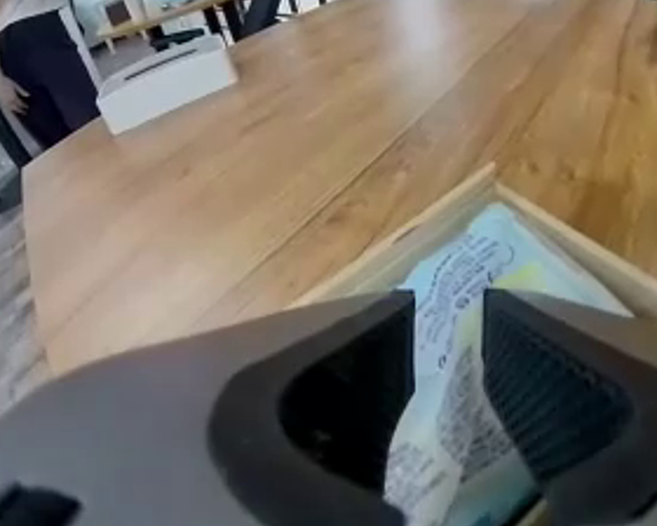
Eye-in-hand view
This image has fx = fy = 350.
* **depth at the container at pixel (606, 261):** 12.7 centimetres
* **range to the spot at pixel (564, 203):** 22.5 centimetres
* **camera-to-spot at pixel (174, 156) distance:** 43.2 centimetres
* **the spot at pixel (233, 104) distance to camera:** 47.8 centimetres
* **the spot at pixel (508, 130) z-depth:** 28.8 centimetres
